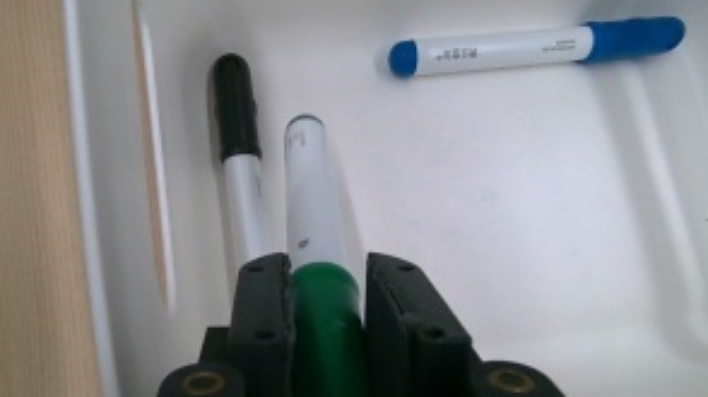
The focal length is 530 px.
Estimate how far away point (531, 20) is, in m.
0.24
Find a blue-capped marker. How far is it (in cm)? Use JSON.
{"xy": [598, 42], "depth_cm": 22.8}
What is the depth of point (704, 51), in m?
0.23
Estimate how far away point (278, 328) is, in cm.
7.7
